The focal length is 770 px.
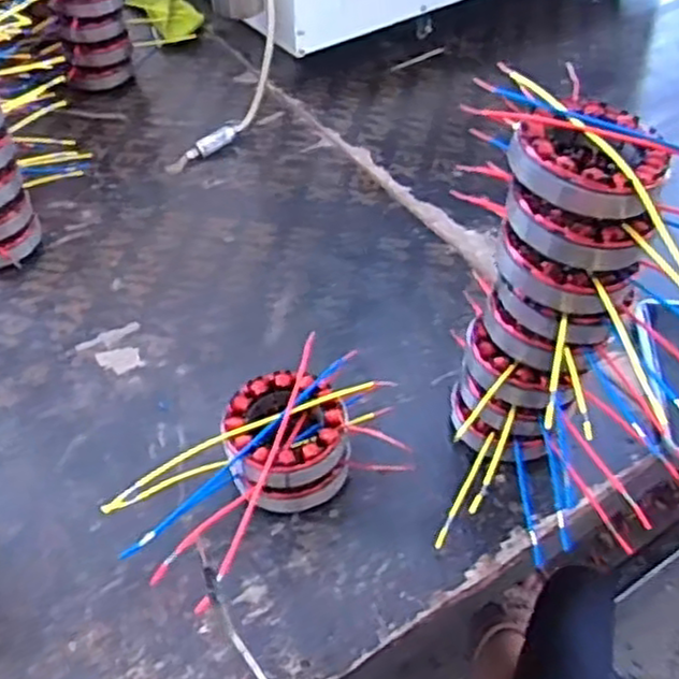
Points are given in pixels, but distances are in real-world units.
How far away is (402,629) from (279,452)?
0.138 m

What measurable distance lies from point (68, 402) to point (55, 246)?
20.6 cm

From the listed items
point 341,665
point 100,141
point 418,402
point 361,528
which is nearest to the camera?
point 341,665

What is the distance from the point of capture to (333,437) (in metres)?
0.527

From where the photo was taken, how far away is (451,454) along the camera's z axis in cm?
58.7

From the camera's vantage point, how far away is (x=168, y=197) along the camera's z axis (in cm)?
81.5

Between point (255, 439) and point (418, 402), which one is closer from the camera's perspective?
point (255, 439)

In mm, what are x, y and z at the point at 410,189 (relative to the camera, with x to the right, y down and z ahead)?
(75, -158, 802)

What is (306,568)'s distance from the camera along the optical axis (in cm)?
52.7

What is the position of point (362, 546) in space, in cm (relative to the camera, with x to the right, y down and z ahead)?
(1.6, 14.4, 54.0)

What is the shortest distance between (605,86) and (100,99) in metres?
0.665

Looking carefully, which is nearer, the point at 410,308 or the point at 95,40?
the point at 410,308

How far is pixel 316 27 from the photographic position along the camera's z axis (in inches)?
35.76

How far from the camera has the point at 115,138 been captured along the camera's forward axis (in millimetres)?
883

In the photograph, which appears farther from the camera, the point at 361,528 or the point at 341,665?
the point at 361,528

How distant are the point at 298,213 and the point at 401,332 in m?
0.192

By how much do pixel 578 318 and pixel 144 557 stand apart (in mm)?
329

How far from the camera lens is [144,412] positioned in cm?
62.2

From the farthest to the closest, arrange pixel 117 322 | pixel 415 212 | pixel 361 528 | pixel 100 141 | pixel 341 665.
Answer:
pixel 100 141 > pixel 415 212 > pixel 117 322 > pixel 361 528 > pixel 341 665

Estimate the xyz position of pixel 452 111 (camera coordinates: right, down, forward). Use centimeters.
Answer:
(13.7, -27.5, 91.3)

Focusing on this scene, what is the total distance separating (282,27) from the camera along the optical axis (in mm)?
905

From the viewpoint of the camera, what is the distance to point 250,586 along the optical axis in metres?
0.520

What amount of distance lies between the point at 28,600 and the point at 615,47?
37.31 inches
